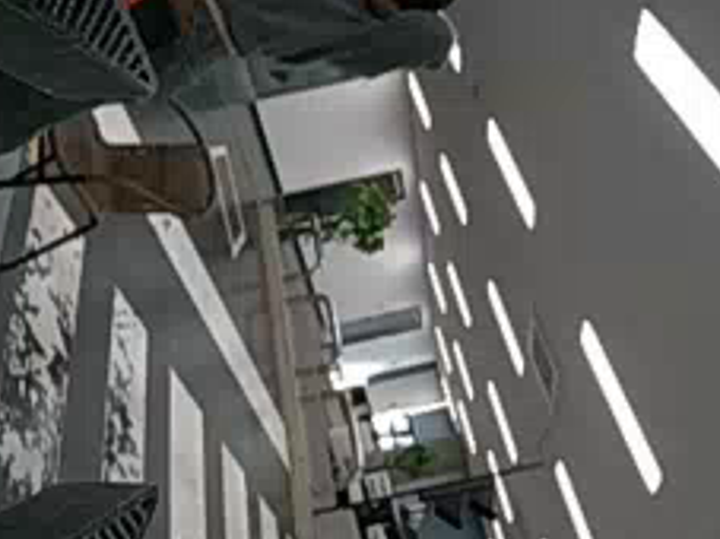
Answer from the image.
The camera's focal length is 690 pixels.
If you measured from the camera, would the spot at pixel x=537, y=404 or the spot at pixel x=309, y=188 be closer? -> spot at pixel x=537, y=404
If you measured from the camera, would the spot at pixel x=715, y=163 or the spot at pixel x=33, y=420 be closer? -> spot at pixel x=33, y=420
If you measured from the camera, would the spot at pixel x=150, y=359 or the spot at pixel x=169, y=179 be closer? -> spot at pixel x=169, y=179
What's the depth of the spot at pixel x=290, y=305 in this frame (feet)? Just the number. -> 28.8
